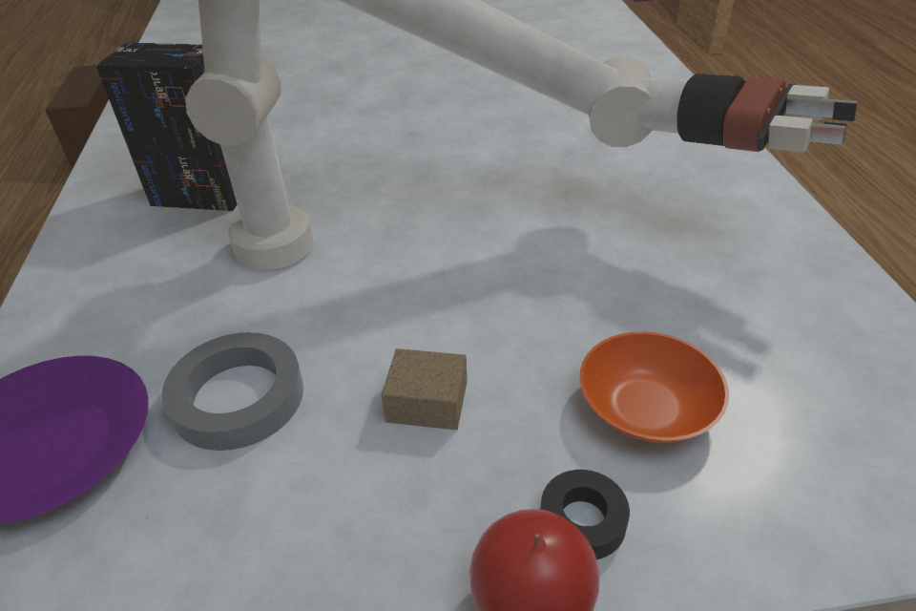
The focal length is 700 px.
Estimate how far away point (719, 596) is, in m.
0.47
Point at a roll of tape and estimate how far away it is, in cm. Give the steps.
Location: (242, 421)
Edge pixels: (167, 413), (299, 369)
Span in the image = √((299 − 167)² + (413 − 369)²) = 139 px
Real span ≈ 11.1 cm
Depth = focal length × real span ÷ span in the image = 700 × 11.1 ÷ 139 = 55.9 cm
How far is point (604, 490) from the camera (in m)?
0.51
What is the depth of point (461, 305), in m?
0.69
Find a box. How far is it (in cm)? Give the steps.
Location: (165, 125)
Edge pixels: (146, 43), (183, 207)
Span in the image = √((183 − 146)² + (207 − 43)²) = 168 px
Real span ≈ 18.4 cm
Depth = focal length × real span ÷ span in the image = 700 × 18.4 ÷ 168 = 76.7 cm
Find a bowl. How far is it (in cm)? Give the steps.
Location: (654, 387)
Edge pixels: (582, 363), (725, 411)
Span in the image = √((725 − 582)² + (411 − 363)²) = 151 px
Real span ≈ 11.8 cm
Depth = focal length × real span ÷ span in the image = 700 × 11.8 ÷ 151 = 54.7 cm
